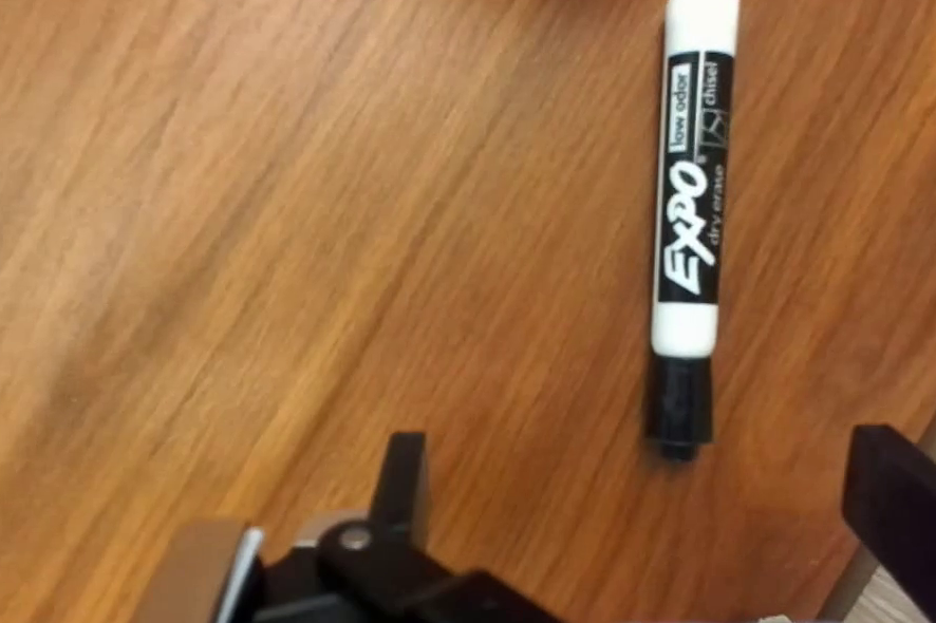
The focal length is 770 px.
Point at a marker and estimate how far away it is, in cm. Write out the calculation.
Position in the image: (691, 196)
Endpoints: (656, 223), (723, 227)
Size in pixels = √((723 − 656)² + (227 − 223)²) = 67 px
True size ≈ 1.7 cm
Distance from the camera = focal length × true size ÷ size in pixels = 770 × 1.7 ÷ 67 = 19.5 cm
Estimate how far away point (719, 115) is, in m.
0.196
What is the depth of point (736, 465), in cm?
21.9
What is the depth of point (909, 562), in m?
0.133
